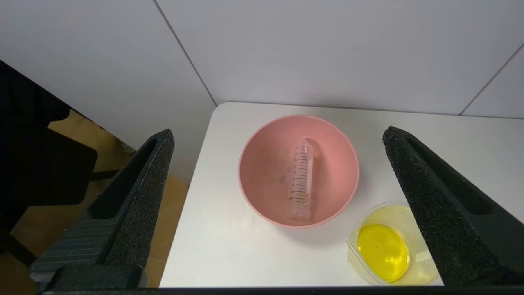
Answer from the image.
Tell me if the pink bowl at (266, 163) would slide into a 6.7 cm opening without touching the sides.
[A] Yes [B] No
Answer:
B
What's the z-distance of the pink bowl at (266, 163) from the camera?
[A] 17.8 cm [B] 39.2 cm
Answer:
B
